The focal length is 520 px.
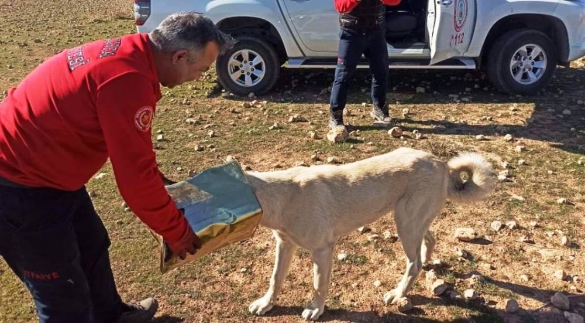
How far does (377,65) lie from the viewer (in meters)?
6.54

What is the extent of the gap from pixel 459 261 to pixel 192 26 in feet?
9.33

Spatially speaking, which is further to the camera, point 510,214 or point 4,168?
point 510,214

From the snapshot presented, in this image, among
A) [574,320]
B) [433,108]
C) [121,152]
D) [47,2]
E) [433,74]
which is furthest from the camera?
[47,2]

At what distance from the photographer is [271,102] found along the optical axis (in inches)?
307

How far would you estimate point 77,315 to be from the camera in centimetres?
283

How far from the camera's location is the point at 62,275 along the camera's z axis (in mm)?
2723

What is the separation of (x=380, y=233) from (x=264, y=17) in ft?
14.5

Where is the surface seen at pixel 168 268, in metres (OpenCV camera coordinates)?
(-0.64, 0.55, 2.70)

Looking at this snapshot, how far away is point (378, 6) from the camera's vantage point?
19.9ft

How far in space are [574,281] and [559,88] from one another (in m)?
5.14

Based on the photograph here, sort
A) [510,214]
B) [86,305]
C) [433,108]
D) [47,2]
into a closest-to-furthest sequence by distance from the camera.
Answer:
[86,305], [510,214], [433,108], [47,2]

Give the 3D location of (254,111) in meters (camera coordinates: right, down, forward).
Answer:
(-0.54, -0.72, 7.45)

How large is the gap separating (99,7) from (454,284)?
54.7 ft

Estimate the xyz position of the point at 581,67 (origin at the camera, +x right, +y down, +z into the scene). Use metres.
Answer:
(5.17, -1.69, 9.38)

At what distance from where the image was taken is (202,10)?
7855mm

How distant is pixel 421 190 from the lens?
3.62 metres

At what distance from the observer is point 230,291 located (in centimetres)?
395

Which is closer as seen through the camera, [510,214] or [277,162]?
[510,214]

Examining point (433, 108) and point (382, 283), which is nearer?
point (382, 283)

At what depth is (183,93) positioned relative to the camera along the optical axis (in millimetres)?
8391

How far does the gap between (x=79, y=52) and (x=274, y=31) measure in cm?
578

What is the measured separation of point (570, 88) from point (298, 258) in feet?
19.8
